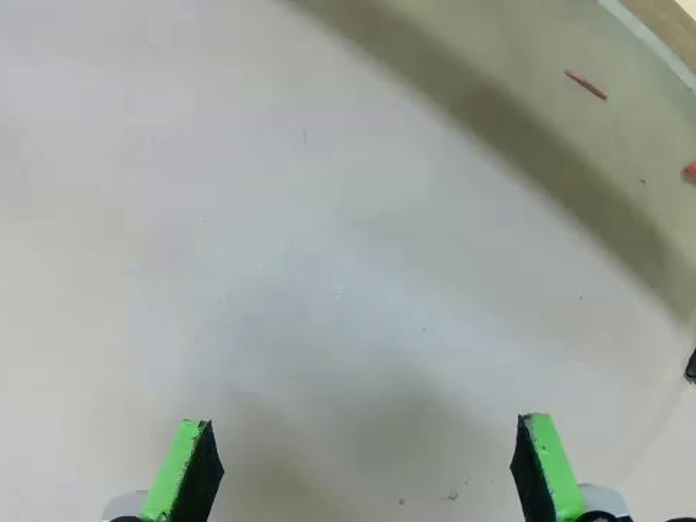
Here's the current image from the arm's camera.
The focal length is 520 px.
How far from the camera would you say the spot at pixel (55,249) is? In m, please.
0.231
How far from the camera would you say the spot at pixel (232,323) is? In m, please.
0.236
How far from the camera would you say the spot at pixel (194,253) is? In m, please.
0.238
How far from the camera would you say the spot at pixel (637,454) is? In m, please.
0.248
